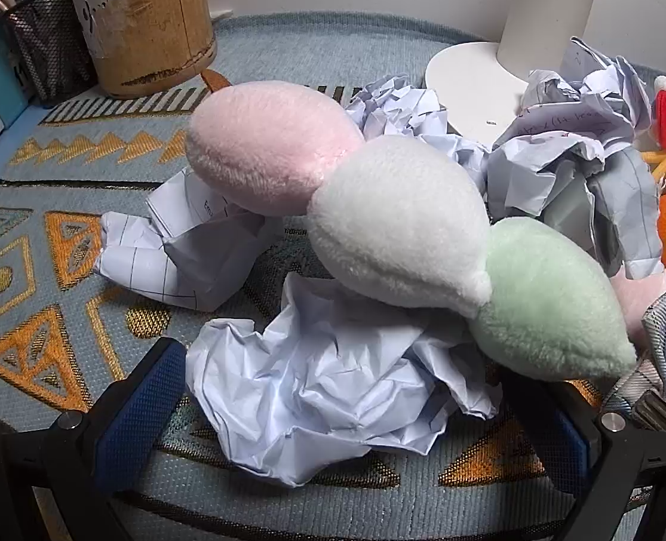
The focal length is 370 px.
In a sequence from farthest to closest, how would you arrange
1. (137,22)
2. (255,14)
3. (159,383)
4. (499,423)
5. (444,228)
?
(255,14) → (137,22) → (499,423) → (159,383) → (444,228)

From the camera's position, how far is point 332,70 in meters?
0.254

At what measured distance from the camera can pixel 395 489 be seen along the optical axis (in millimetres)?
114

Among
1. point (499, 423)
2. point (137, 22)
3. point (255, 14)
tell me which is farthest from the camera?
point (255, 14)

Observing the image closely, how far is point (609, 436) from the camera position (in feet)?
0.214

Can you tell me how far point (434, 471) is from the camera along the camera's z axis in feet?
0.384

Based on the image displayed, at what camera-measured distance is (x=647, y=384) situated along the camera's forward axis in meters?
0.094

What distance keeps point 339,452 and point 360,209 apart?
0.059 meters

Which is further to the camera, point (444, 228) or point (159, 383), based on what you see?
point (159, 383)

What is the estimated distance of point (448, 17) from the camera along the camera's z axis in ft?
0.871

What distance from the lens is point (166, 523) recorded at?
0.342ft

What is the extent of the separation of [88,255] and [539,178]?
207mm

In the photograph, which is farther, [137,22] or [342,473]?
[137,22]

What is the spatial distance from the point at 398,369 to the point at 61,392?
0.149 meters

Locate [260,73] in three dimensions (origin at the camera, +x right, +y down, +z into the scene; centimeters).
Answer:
(-5.8, -15.2, 25.5)

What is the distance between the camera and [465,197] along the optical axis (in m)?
0.079

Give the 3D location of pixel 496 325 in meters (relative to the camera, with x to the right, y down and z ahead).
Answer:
(0.037, 0.013, 0.078)

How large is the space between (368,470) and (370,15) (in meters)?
0.343

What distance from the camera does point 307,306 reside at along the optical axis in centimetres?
9.8

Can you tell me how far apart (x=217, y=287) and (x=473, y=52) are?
26.0 cm

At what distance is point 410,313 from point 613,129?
3.68 inches

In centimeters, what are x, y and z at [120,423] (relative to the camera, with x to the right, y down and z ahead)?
(-5.1, 3.8, 7.3)

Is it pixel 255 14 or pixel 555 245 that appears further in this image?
pixel 255 14
